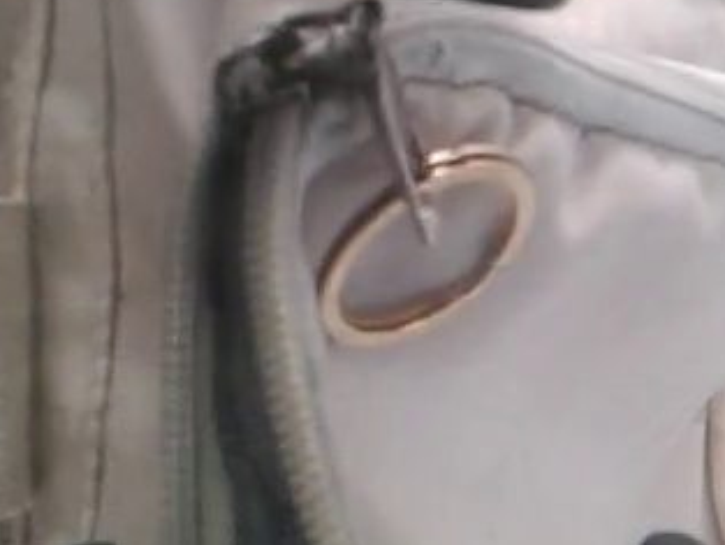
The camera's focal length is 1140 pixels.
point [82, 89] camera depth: 11.6 centimeters
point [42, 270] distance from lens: 11.7 centimeters
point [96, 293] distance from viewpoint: 11.5 centimeters
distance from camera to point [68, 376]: 11.6 centimeters
